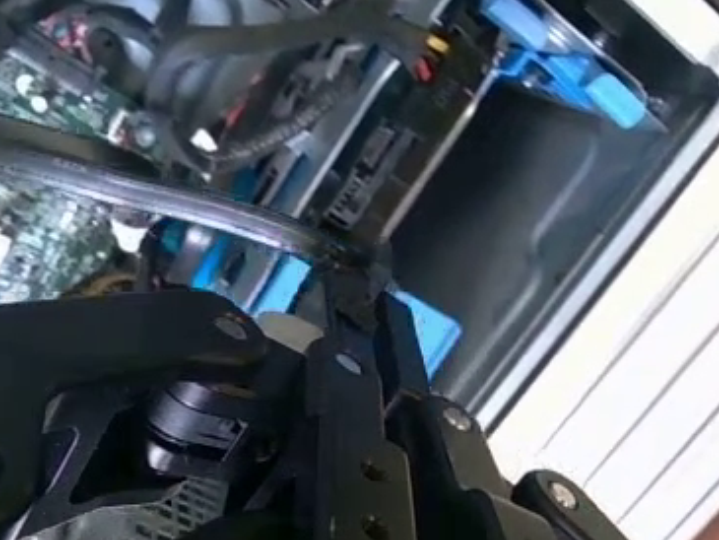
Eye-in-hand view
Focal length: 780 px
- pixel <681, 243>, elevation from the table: 0 millimetres
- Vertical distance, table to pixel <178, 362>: 245 millimetres
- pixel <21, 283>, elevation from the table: 16 millimetres
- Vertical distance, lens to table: 335 millimetres
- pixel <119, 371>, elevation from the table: 251 millimetres
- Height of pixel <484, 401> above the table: 161 millimetres
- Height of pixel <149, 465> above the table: 245 millimetres
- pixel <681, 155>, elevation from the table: 163 millimetres
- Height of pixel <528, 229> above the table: 118 millimetres
